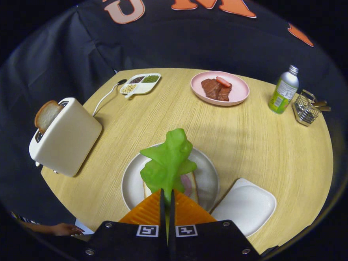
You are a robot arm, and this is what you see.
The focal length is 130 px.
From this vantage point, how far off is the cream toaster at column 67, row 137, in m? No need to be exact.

0.24

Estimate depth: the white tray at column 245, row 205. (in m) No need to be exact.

0.18

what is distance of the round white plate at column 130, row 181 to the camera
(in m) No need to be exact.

0.24

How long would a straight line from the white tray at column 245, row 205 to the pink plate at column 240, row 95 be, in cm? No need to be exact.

36

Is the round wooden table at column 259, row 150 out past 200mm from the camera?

yes

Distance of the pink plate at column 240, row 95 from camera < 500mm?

yes

